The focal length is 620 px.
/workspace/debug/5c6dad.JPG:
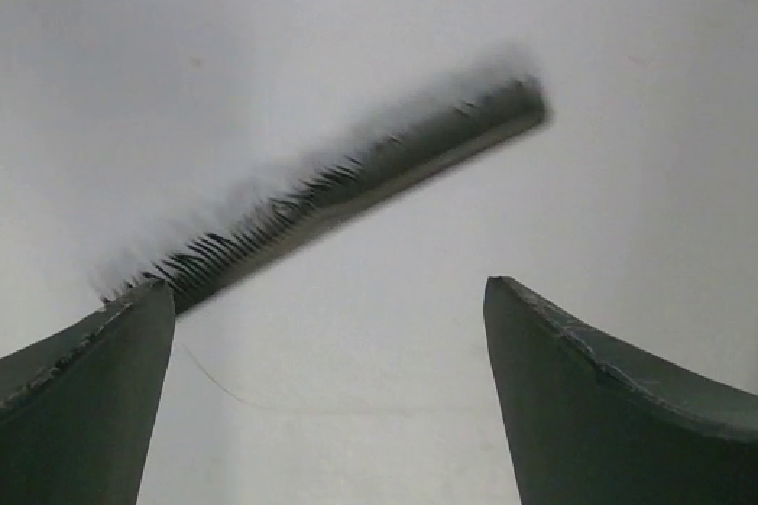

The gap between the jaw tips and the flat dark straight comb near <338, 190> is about 7.9 cm.
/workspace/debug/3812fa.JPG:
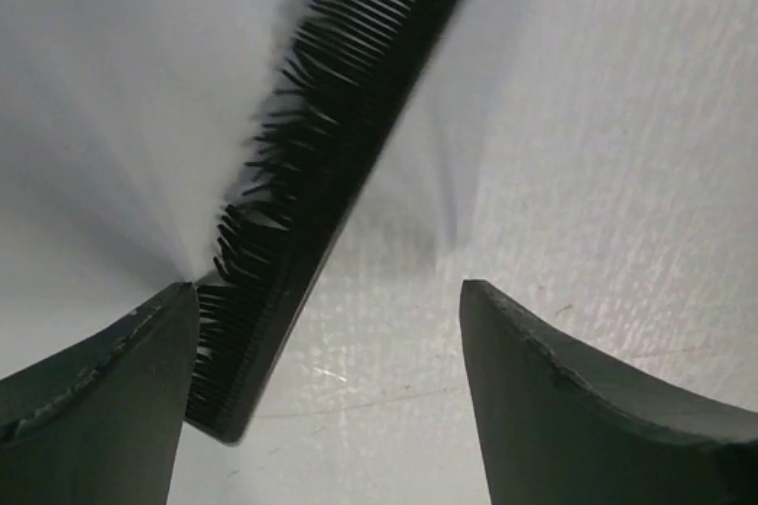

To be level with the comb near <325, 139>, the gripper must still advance 1.3 cm.
